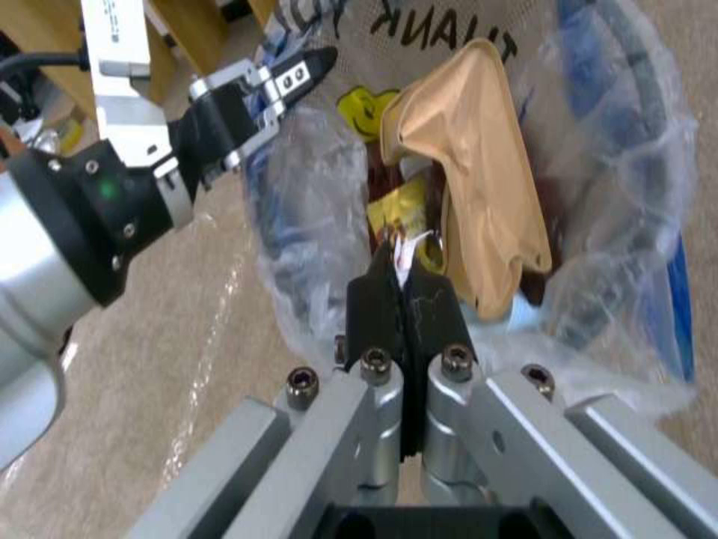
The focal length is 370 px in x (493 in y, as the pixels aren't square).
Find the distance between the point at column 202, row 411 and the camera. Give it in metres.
Approx. 0.718 metres.

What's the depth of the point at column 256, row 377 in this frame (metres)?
Approx. 0.691 metres.

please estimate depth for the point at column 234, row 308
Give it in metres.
Approx. 0.791 metres.

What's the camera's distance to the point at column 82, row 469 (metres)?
Approx. 0.801 metres.

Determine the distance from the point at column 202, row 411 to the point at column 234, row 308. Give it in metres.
Approx. 0.167 metres.

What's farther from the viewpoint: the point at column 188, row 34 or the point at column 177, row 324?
The point at column 188, row 34.

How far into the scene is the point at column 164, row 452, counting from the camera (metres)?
Approx. 0.717 metres.

